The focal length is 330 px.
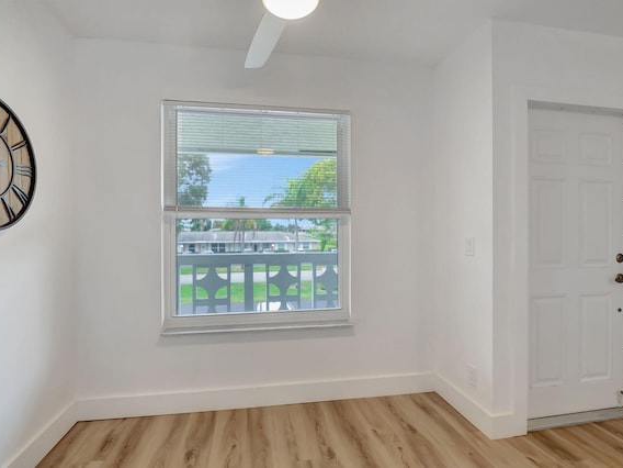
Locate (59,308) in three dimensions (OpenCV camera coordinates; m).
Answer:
(-1.52, 0.45, 1.95)

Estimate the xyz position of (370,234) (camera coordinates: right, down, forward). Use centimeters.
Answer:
(44, 0, 248)

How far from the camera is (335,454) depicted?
5.93 ft

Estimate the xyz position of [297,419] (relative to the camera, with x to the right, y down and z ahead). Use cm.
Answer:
(-9, 122, 215)

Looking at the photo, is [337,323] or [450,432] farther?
[337,323]

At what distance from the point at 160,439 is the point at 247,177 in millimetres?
1731

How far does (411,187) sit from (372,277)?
2.50 ft

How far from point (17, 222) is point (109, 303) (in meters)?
0.79

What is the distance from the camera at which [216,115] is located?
2305 mm

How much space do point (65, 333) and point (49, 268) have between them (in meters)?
0.44

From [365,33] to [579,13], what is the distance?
1.22 m

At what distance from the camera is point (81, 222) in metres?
2.12

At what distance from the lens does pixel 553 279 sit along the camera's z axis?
2.18 metres

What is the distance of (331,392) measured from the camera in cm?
239

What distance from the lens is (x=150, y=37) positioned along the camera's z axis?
2.12 meters

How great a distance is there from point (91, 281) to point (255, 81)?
5.75 feet

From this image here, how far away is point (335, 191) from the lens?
2476 millimetres

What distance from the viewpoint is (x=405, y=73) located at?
8.29 ft

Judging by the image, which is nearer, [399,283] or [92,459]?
[92,459]

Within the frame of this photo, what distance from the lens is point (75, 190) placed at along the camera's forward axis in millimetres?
2103

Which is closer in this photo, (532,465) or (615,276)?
(532,465)
